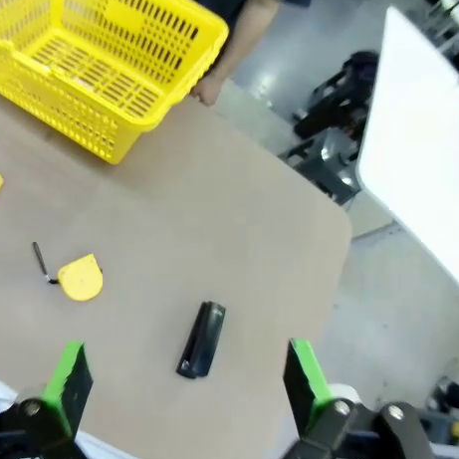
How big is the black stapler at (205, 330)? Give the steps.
True size ≈ 11.7 cm
Endpoints: (190, 377), (215, 303)
Size in pixels = √((215 - 190)² + (377 - 303)²) = 78 px
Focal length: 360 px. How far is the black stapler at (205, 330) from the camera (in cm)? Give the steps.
Distance from the camera = focal length × true size / size in pixels = 360 × 11.7 / 78 = 54.0 cm
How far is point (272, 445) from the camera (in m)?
0.538
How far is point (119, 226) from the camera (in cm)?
55.6
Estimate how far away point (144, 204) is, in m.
0.579
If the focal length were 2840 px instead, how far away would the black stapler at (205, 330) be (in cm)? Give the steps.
Distance from the camera = focal length × true size / size in pixels = 2840 × 11.7 / 78 = 426.0 cm
